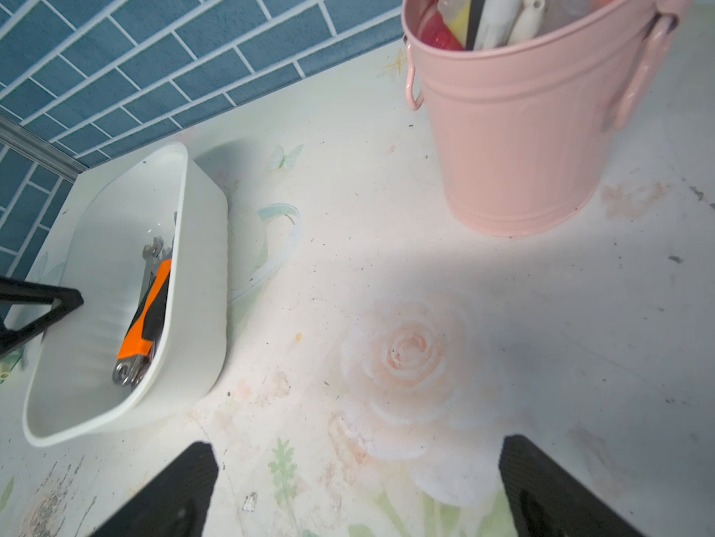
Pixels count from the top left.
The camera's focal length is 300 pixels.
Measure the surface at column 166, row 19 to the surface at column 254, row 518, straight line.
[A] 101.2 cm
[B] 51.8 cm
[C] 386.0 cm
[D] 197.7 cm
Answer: B
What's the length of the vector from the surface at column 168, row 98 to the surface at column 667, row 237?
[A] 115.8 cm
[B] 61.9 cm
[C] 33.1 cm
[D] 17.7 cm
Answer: B
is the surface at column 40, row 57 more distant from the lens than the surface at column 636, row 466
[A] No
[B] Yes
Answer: B
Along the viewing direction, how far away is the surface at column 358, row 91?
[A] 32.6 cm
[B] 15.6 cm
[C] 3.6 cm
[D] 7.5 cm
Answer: A
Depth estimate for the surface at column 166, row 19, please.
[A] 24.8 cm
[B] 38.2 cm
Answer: B
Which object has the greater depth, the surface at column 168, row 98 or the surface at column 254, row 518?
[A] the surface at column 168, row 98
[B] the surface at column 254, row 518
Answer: A
